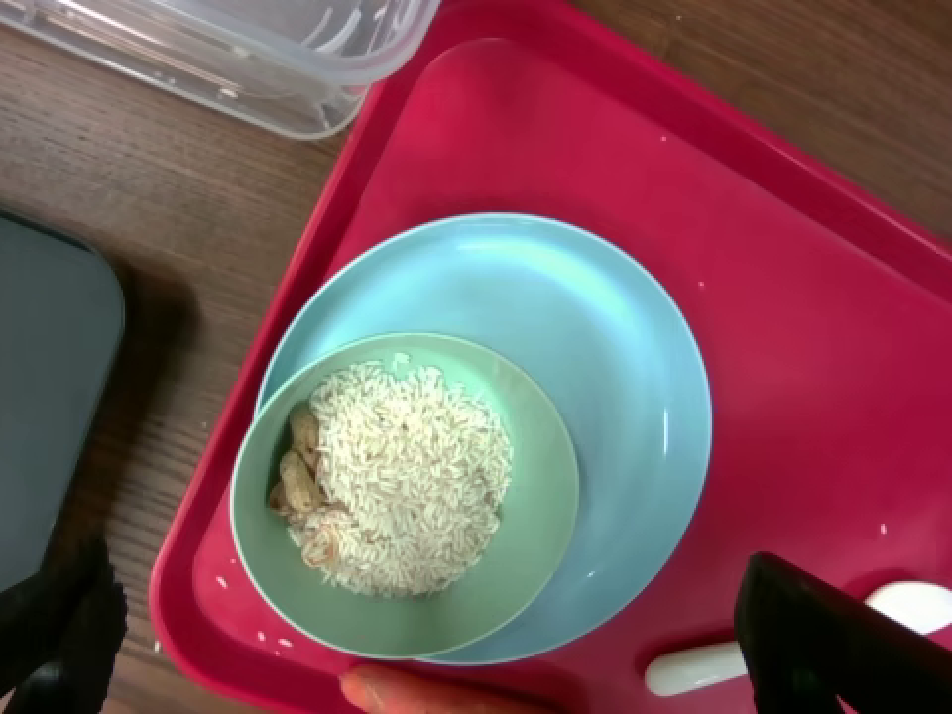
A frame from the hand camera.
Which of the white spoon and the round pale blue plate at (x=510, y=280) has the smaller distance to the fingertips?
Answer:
the round pale blue plate
